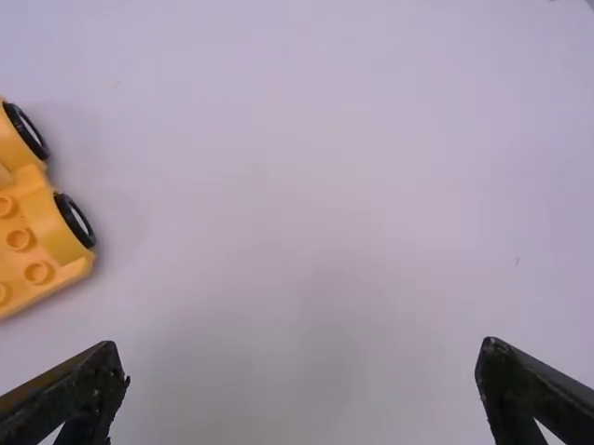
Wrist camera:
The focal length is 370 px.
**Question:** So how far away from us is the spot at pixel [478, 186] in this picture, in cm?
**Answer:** 22.8 cm

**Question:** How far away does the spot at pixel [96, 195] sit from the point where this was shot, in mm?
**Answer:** 179 mm

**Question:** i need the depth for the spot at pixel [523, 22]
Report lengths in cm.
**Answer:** 27.2 cm

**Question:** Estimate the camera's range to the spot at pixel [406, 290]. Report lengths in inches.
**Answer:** 7.9 in

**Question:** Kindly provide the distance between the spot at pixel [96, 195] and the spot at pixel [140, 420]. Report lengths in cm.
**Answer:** 10.7 cm

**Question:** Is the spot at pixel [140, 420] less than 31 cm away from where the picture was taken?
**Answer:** Yes

